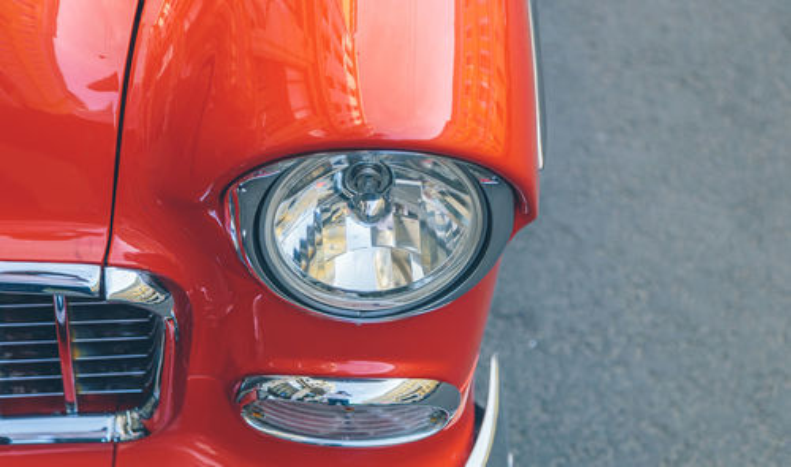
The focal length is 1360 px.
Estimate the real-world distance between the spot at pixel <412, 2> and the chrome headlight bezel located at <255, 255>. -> 241 millimeters
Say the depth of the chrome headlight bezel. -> 1102 millimeters
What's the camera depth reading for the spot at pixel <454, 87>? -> 1079 millimeters
